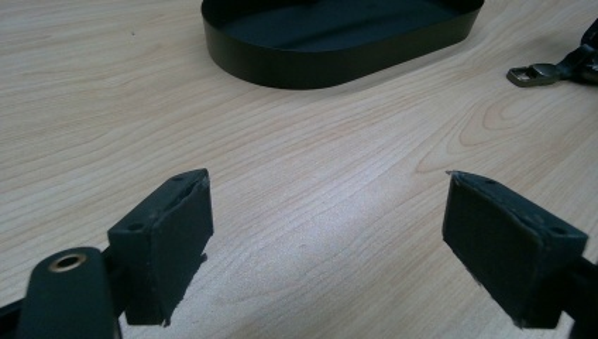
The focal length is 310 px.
<question>What's the range from the camera to the clasp (millimetres)?</question>
<answer>259</answer>
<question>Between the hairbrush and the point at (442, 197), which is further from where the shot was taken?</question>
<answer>not in frame</answer>
<question>Can you tell how far the point at (74, 307) is from the camera (millimetres)?</question>
<answer>50</answer>
